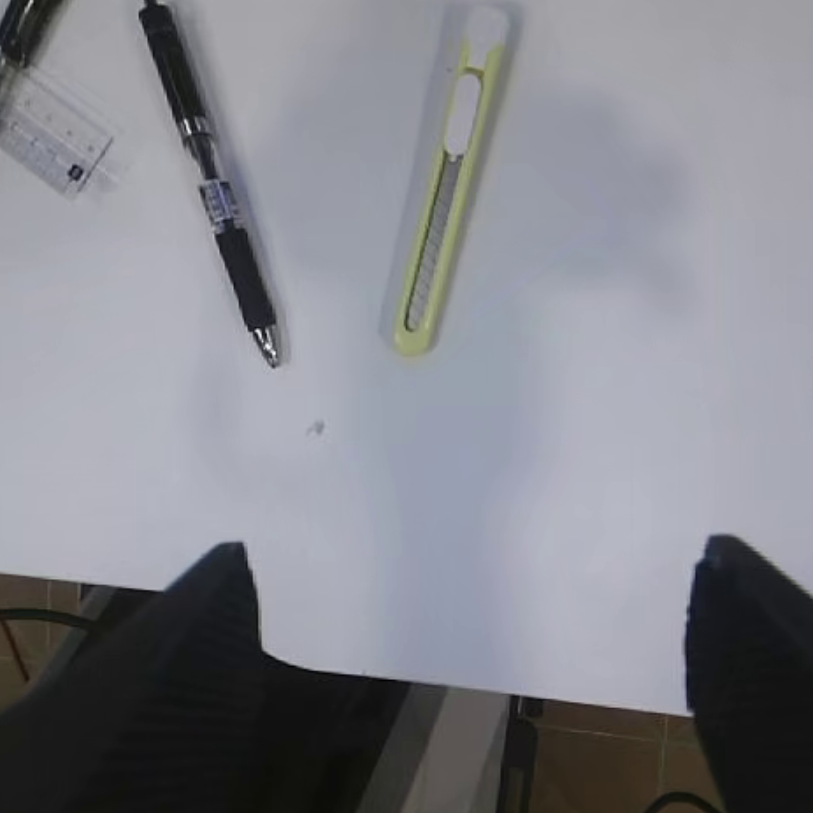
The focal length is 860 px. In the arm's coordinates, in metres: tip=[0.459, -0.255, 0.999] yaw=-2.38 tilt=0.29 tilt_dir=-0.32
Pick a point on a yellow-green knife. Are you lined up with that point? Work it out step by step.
Yellow-green knife: at (446, 206)
Spot straight below the gripper: (532, 356)
Offset right in the image: about -0.032 m
Offset up in the image: about 0.055 m
Image right, in the arm's axes = (cos(yaw), sin(yaw)) = (cos(-2.38), sin(-2.38)) = (-0.724, -0.690)
Image up, in the arm's axes = (-sin(yaw), cos(yaw)) = (0.690, -0.724)
Move = offset right * image right + offset up * image up = -0.032 * (-0.724, -0.690) + 0.055 * (0.690, -0.724) = (0.061, -0.018) m
Target = tip + move = (0.459, -0.255) + (0.061, -0.018) = (0.520, -0.273) m
Length of the move = sqrt(0.061^2 + (-0.018)^2) = 0.064 m
Lined up (within 0.02 m)? 0.064 >= 0.02, so no
